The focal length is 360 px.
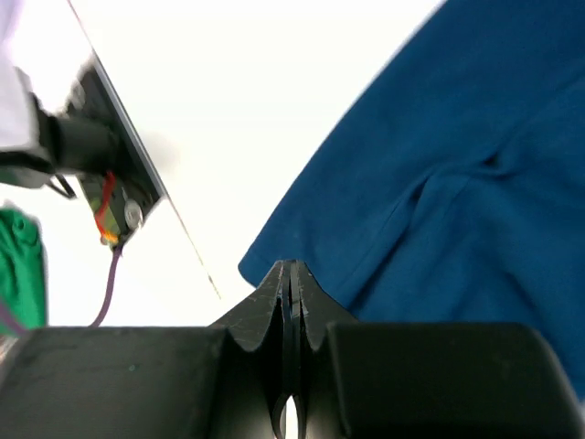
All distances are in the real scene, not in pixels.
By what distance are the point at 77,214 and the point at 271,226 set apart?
0.31 m

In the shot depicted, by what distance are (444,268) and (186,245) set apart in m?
0.23

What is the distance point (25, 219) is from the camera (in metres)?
0.53

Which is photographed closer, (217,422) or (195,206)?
(217,422)

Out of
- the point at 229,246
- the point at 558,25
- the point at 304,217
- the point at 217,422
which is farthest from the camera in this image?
the point at 229,246

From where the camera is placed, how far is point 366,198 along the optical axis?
0.782 ft

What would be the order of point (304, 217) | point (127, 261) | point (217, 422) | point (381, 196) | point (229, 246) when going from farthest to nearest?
point (127, 261) > point (229, 246) > point (304, 217) > point (381, 196) > point (217, 422)

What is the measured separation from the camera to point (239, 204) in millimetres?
303

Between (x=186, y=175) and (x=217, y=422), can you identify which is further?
(x=186, y=175)

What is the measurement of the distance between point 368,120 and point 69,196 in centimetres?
39.9

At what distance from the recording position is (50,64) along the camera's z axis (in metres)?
0.46

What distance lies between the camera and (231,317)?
8.6cm

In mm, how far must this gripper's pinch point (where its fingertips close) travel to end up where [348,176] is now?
114

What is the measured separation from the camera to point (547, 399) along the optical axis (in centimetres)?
2.9

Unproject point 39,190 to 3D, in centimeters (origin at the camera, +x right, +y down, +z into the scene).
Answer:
(-36.0, -3.9, 51.3)

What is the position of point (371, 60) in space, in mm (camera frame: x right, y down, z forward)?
(53, -101, 230)

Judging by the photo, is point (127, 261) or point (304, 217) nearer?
point (304, 217)

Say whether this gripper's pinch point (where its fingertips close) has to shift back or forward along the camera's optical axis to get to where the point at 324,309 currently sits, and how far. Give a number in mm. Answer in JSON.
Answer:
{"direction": "back", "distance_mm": 59}

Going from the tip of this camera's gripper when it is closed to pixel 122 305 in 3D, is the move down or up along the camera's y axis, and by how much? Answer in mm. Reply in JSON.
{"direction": "down", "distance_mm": 81}

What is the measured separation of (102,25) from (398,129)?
36.1 centimetres

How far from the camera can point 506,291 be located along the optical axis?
197mm

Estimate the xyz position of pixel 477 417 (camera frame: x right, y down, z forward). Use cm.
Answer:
(1.5, 1.6, 2.8)

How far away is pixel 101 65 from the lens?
39.8 cm

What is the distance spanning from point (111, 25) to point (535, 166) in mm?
418

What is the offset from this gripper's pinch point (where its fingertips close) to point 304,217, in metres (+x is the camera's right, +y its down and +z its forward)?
(0.011, -0.021, 0.117)

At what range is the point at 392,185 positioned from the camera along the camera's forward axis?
22.8 cm

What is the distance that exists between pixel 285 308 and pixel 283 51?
228 millimetres
